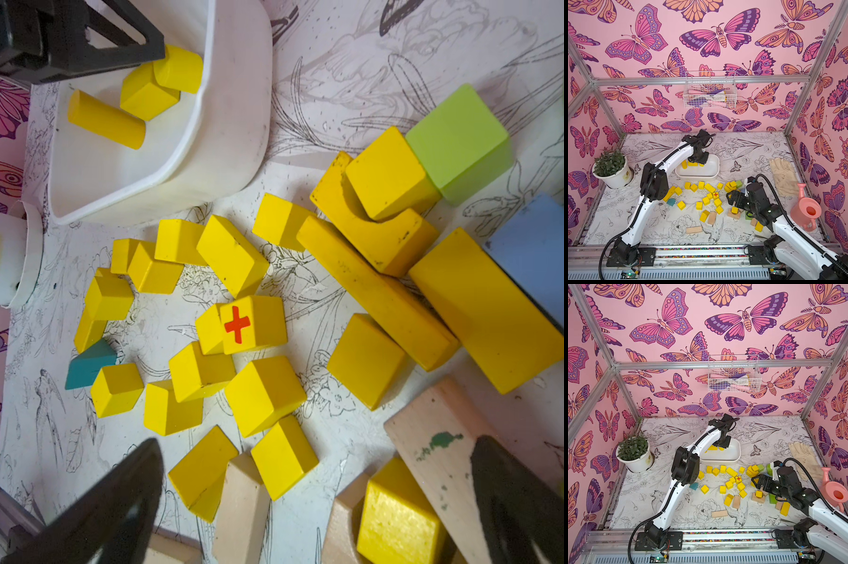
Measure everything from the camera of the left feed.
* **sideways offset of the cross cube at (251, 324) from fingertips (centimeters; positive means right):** -3.8
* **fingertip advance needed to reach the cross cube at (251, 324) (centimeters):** 9.0
